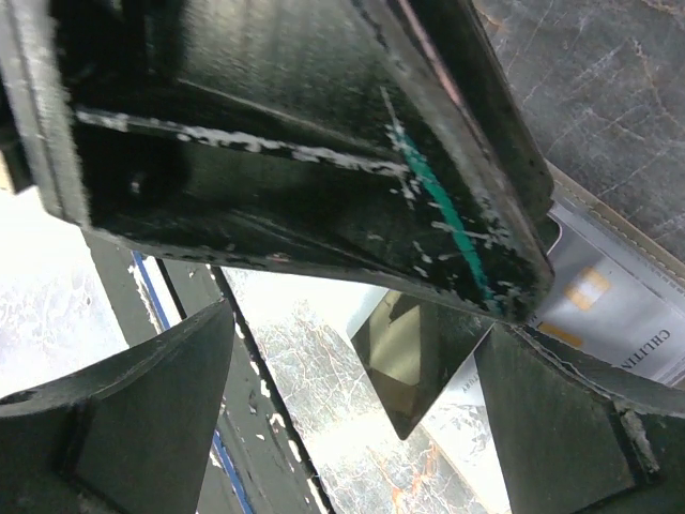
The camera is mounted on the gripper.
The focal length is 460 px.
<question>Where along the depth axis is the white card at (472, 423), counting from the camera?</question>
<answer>16.1 cm from the camera.</answer>
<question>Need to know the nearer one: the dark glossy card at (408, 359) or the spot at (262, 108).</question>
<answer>Should be the spot at (262, 108).</answer>
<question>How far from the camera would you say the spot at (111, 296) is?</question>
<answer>It's about 32.0 cm away.</answer>
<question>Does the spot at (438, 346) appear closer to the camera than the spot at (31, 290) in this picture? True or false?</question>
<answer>true</answer>
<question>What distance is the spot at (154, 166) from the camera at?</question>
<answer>Approximately 8.0 cm.</answer>
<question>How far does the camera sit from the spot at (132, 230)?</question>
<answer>The spot at (132, 230) sits about 8.0 cm away.</answer>
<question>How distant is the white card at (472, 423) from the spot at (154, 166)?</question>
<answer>About 13.5 cm, straight-line.</answer>
